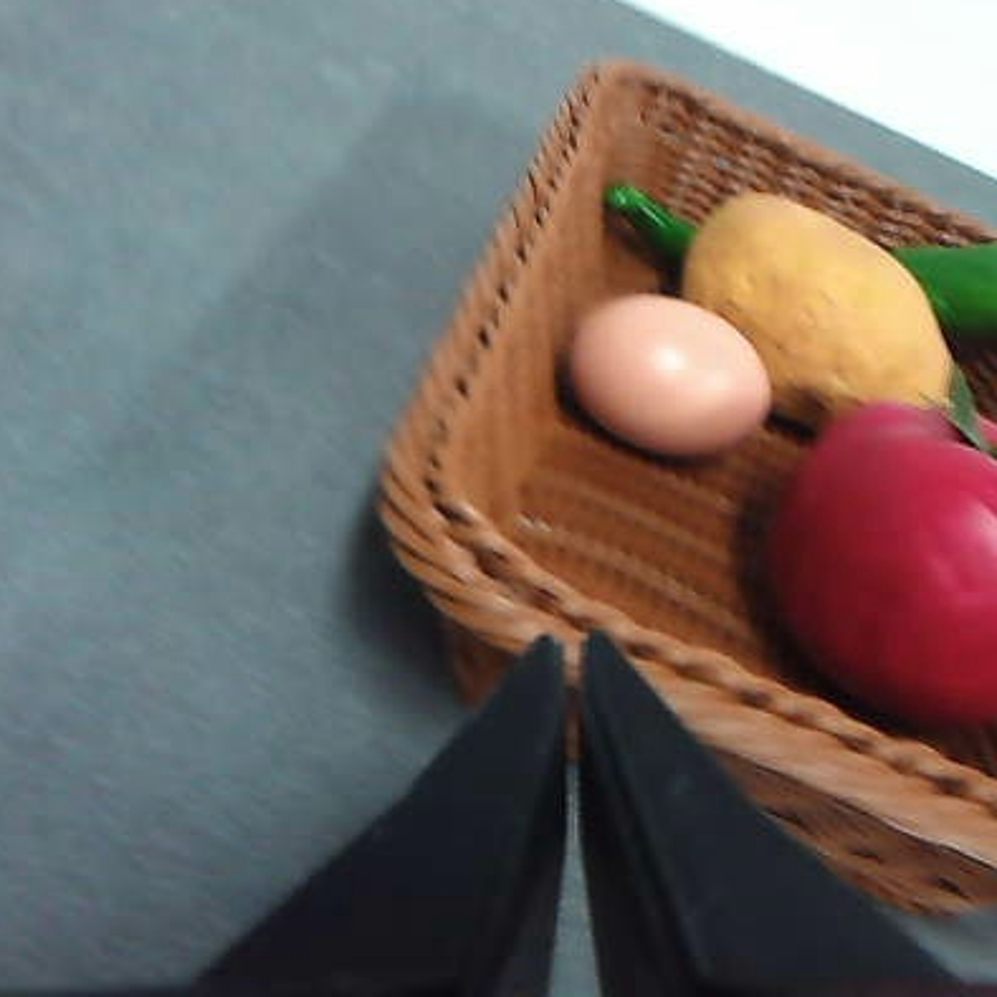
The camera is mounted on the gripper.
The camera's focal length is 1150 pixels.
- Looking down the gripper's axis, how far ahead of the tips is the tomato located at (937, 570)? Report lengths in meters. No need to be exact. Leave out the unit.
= 0.11
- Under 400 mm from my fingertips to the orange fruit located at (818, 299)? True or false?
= true
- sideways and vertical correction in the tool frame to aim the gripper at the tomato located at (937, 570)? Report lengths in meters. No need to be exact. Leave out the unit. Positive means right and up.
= 0.08, -0.05
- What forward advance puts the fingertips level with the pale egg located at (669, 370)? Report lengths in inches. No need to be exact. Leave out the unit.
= 7
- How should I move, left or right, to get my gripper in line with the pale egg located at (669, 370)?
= right
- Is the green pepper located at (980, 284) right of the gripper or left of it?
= right
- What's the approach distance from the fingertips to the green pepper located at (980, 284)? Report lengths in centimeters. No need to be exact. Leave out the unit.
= 28
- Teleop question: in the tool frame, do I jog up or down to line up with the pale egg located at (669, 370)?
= down
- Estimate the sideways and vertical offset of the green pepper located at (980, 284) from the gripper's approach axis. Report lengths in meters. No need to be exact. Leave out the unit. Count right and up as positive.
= 0.14, -0.03
